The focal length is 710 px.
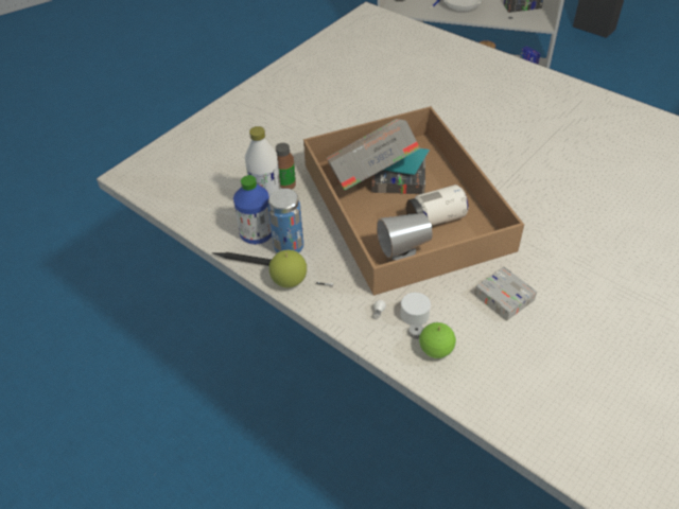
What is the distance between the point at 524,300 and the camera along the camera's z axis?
1.276m

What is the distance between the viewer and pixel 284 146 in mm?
1466

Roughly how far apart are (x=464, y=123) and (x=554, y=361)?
26.06 inches

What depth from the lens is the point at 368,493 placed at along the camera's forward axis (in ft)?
5.569

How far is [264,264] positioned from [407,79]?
69.8 cm

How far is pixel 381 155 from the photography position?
56.23 inches

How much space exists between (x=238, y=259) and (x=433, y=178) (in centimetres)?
46.0

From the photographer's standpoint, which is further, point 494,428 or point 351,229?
point 351,229

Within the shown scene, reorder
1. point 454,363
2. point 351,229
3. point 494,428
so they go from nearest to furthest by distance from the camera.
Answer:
point 494,428 → point 454,363 → point 351,229

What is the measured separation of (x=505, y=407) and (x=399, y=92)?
0.885 metres

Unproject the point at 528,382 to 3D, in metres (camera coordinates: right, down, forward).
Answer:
(0.313, 0.211, 1.193)

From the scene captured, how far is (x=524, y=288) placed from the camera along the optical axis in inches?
50.90

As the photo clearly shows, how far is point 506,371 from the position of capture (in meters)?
1.208

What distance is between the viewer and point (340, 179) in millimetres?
1430

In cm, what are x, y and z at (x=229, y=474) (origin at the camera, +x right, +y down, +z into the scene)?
(-26.9, 54.0, 173.6)

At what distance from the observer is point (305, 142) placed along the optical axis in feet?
4.980

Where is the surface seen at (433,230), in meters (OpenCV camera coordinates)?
(0.187, -0.048, 1.431)

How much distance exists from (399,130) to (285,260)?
0.356m

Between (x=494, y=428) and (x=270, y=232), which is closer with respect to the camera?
(x=494, y=428)

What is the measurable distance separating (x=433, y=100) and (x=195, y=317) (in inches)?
36.09

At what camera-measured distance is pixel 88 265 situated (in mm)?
2216

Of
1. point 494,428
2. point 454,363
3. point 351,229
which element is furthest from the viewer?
point 351,229
